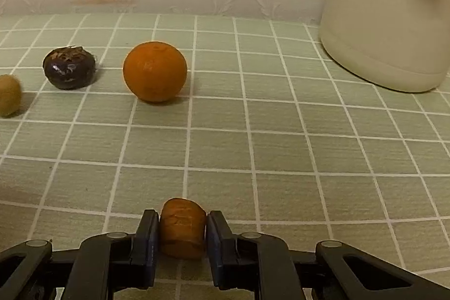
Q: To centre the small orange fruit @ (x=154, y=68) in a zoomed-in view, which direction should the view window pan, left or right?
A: Left.
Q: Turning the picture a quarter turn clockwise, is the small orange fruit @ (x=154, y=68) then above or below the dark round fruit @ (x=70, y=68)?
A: Below.
